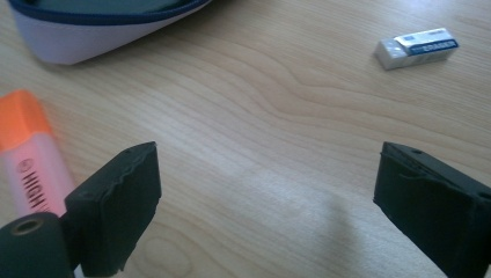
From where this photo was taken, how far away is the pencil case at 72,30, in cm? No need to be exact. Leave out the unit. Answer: 14
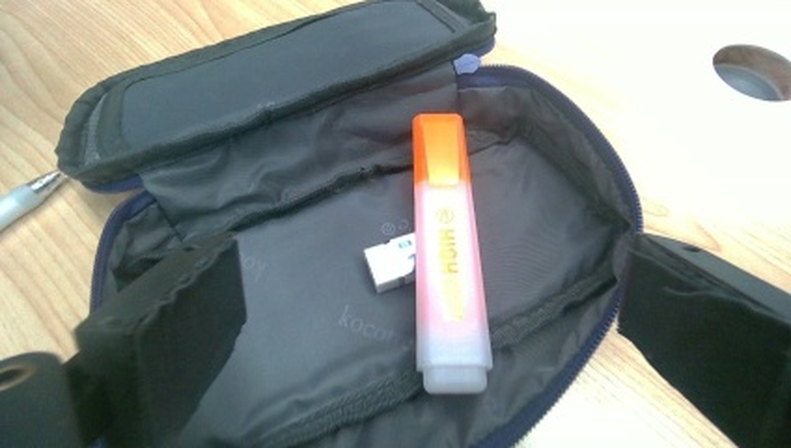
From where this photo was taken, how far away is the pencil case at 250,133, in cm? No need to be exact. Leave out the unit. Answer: 18
